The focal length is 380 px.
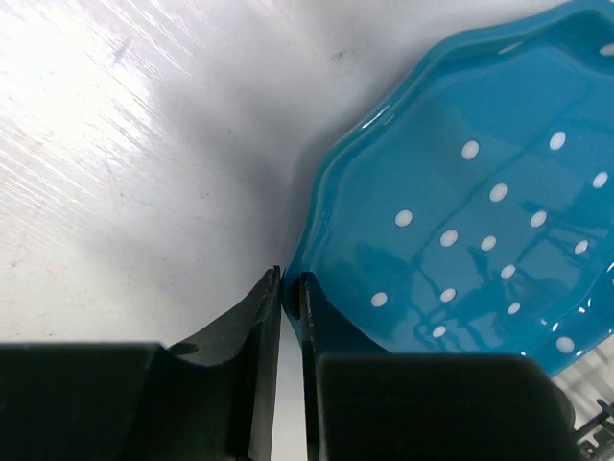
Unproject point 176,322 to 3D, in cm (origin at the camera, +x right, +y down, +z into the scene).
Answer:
(-5.7, 3.9, 16.5)

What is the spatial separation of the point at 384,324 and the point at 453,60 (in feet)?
0.39

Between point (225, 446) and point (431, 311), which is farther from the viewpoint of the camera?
point (431, 311)

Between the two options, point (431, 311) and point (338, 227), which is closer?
point (338, 227)

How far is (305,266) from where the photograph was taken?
15.5 cm

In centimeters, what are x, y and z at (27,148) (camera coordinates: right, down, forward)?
(-9.0, -2.7, 12.0)

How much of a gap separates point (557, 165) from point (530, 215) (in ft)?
0.08

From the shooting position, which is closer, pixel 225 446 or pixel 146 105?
pixel 225 446

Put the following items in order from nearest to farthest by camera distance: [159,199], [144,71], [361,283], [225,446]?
1. [225,446]
2. [144,71]
3. [159,199]
4. [361,283]

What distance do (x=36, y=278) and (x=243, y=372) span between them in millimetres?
117

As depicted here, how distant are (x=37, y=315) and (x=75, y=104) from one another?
87 millimetres

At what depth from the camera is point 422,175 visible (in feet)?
0.49

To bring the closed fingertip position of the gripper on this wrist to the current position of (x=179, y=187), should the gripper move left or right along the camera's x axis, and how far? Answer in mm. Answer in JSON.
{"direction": "left", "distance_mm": 40}

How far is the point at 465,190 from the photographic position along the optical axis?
157 mm

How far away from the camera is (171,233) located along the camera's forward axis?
0.476 feet

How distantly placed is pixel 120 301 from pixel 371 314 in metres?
0.11

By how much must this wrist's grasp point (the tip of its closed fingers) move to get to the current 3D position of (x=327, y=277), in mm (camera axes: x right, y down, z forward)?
(15, 1, 13)

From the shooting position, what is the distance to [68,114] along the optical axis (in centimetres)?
11.9

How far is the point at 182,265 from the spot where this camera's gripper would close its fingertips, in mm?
45

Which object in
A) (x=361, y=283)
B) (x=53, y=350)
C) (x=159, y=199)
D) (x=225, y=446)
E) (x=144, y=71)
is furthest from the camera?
(x=361, y=283)

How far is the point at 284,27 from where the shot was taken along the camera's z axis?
0.397ft

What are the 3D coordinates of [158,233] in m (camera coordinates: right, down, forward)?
(-0.056, 0.000, 0.144)

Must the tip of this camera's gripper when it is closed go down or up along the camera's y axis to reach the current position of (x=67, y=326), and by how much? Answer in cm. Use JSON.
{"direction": "down", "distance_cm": 2.1}

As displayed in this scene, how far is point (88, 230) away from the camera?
137 millimetres

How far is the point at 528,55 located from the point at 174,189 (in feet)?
0.45

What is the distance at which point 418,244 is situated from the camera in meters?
0.17

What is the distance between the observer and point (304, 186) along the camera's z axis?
5.85 inches
